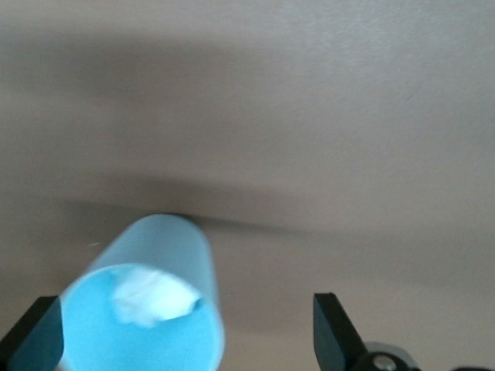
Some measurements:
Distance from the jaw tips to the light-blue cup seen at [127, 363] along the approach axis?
6 centimetres

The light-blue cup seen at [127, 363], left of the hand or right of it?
left

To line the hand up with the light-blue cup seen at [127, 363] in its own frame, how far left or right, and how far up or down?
left by 4 centimetres and down by 6 centimetres

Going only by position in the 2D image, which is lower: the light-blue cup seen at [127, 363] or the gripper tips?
the light-blue cup seen at [127, 363]

